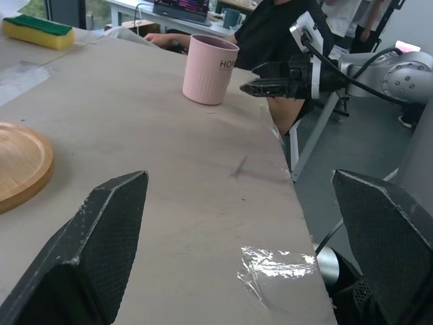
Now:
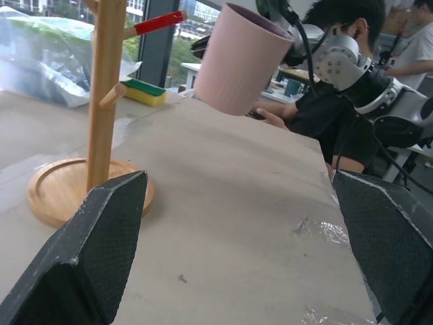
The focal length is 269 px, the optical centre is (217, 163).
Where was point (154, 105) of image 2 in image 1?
[59, 47]
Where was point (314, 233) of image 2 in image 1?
[253, 174]
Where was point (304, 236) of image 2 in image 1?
[242, 179]
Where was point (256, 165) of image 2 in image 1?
[188, 107]
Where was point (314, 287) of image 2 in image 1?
[253, 233]
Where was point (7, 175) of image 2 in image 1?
out of view
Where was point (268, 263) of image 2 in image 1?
[202, 217]
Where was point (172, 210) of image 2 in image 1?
[82, 175]
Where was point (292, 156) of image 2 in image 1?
[230, 92]
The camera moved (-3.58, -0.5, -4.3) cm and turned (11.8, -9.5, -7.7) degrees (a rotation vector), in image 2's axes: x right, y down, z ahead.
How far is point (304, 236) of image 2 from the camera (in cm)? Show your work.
Same point in image 1: (242, 179)
Lens distortion: small
Without the rotation = (242, 179) rotated by (-11.8, 9.5, 7.7) degrees = (283, 244)
Disparity in x = 283 - 304 = -21 px
Pixels from centre = 283 - 217 = 66 px
Depth = (focal length × move right - pixels from centre × move ahead) / disparity = (269 × (-3.58) - 66 × (-4.3)) / (-21) = (-963.02 - (-283.8)) / (-21) = -679.22 / (-21) = 32.3 cm
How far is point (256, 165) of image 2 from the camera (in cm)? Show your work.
Same point in image 1: (188, 107)
Lens distortion: small
Without the rotation = (188, 107) rotated by (-11.8, 9.5, 7.7) degrees = (237, 163)
Disparity in x = 237 - 256 = -19 px
Pixels from centre = 237 - 217 = 20 px
Depth = (focal length × move right - pixels from centre × move ahead) / disparity = (269 × (-3.58) - 20 × (-4.3)) / (-19) = (-963.02 - (-86)) / (-19) = -877.02 / (-19) = 46.2 cm
